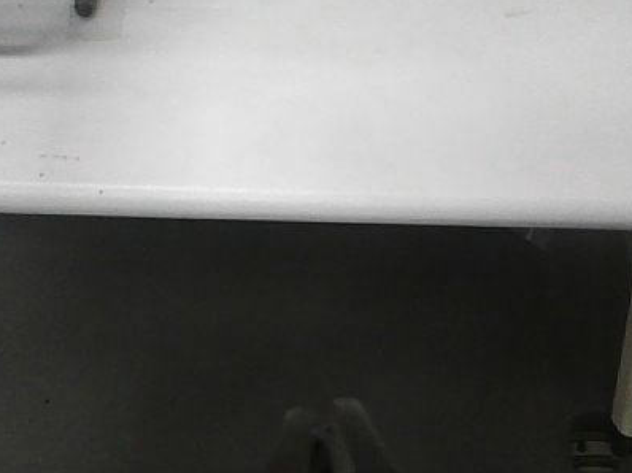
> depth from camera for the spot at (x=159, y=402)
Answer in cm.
That's 111.8 centimetres.
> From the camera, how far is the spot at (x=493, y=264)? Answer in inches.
47.5 inches or so.
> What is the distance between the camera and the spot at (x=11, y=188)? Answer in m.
I'd say 0.399 metres.
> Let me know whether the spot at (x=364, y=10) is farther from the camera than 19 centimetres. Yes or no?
Yes
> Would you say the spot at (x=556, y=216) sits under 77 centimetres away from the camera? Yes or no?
Yes
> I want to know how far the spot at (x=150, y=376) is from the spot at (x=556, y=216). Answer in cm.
About 84.4 centimetres, straight-line.
